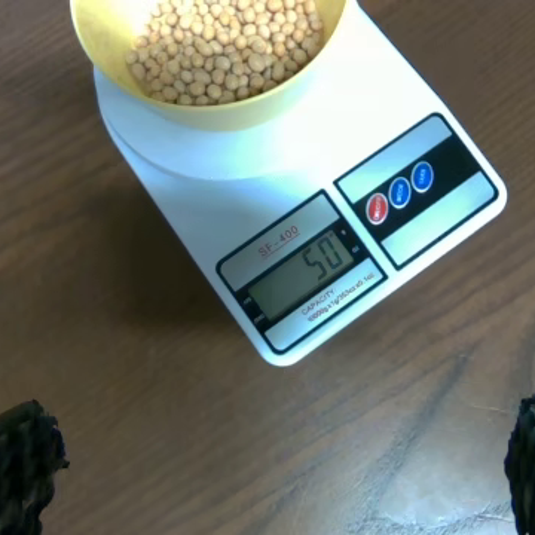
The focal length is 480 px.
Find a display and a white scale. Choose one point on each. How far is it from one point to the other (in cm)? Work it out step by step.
Display: at (308, 269), depth ≈ 24.0 cm
White scale: at (315, 202), depth ≈ 24.3 cm
Gap across the image ≈ 3.4 cm
Depth gap = 24.3 − 24.0 = 0.3 cm
Distance = √(gap across the image² + depth gap²) = √(3.4² + 0.3²) = 3.4 cm
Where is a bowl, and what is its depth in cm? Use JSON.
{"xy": [110, 21], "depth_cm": 21.3}
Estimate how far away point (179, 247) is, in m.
0.264
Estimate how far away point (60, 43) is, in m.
0.294
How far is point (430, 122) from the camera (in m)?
0.249
